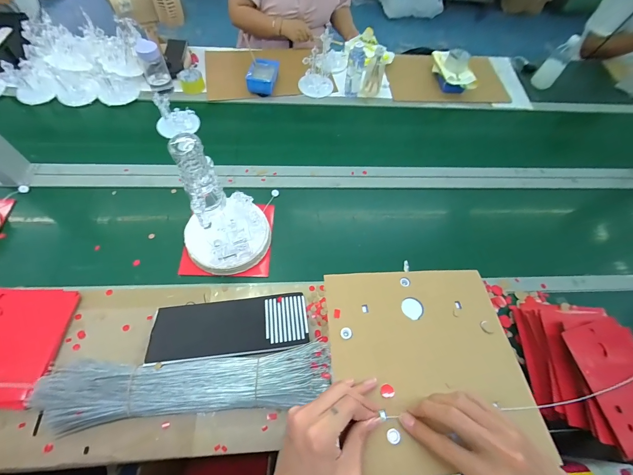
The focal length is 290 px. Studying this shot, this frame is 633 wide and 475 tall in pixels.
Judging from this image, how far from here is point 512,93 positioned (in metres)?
1.288

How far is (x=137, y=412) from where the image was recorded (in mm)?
554

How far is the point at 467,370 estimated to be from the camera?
1.106 ft

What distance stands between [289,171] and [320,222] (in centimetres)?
21.2

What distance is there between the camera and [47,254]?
0.732m

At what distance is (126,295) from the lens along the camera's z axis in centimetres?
68.4

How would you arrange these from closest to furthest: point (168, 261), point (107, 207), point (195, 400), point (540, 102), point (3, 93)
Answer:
1. point (195, 400)
2. point (168, 261)
3. point (107, 207)
4. point (3, 93)
5. point (540, 102)

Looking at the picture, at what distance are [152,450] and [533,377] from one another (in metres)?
0.799

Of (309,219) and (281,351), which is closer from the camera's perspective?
(281,351)

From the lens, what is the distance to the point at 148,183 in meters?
0.848

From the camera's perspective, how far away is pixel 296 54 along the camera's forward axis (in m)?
1.280

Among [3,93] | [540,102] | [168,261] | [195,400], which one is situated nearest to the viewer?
[195,400]

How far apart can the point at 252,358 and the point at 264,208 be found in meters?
0.410

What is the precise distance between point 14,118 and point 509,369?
1.610m

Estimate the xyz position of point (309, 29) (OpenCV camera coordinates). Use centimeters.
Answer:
(-3.0, -84.8, 118.7)

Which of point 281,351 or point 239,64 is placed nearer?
point 281,351

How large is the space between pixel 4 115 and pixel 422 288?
1485mm

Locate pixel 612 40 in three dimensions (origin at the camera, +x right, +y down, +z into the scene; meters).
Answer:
(1.487, -0.990, 1.462)

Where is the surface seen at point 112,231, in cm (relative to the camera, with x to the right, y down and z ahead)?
(-54.8, -1.6, 78.2)

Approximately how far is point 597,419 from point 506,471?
486 mm

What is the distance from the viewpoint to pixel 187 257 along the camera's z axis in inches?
28.95

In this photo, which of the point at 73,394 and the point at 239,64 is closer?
the point at 73,394

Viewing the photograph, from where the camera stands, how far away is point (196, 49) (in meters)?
1.152
